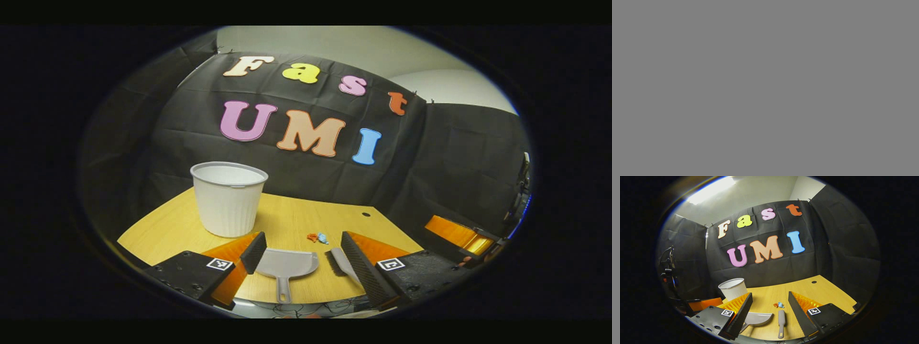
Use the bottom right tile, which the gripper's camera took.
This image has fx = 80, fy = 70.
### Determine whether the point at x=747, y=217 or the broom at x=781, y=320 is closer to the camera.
The broom at x=781, y=320 is in front.

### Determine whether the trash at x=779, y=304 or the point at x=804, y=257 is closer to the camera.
The trash at x=779, y=304 is in front.

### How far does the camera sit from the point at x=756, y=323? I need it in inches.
Maybe 11.6 inches.

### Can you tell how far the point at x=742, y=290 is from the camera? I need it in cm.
Roughly 46.4 centimeters.

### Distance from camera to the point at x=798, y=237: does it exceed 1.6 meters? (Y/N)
N

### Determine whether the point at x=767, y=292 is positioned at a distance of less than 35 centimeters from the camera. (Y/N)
N

